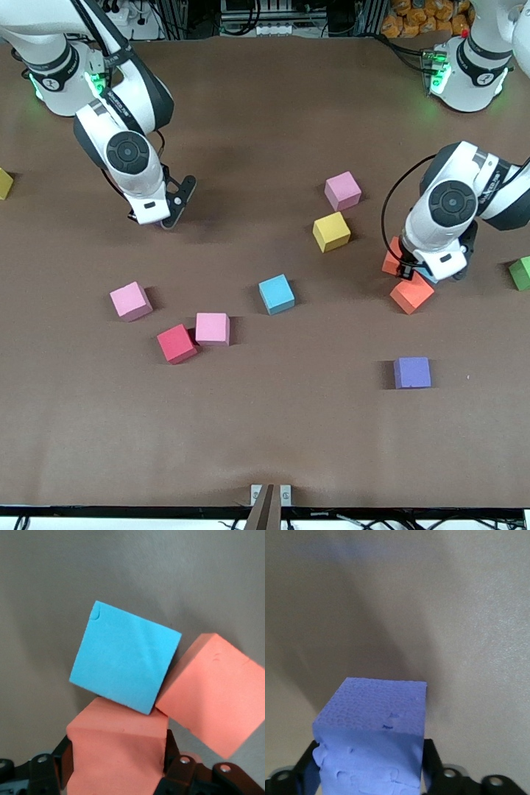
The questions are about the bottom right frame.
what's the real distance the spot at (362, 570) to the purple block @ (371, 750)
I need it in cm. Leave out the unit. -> 10.6
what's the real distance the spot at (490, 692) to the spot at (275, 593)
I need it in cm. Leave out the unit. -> 16.1
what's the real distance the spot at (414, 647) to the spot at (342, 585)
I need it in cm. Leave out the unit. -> 6.2
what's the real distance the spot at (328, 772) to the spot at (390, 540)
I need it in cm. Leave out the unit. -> 13.7
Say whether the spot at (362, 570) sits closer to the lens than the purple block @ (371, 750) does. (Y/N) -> N
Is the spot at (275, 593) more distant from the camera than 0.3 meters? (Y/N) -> N
